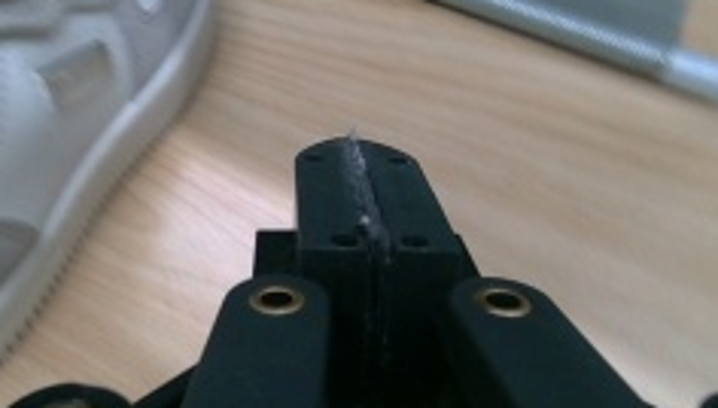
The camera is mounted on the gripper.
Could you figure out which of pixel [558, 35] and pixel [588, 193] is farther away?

pixel [558, 35]

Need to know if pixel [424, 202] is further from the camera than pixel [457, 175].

no

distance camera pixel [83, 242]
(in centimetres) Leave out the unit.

16

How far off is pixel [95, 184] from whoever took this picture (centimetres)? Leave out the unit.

16

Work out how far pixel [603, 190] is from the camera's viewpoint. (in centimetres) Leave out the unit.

18

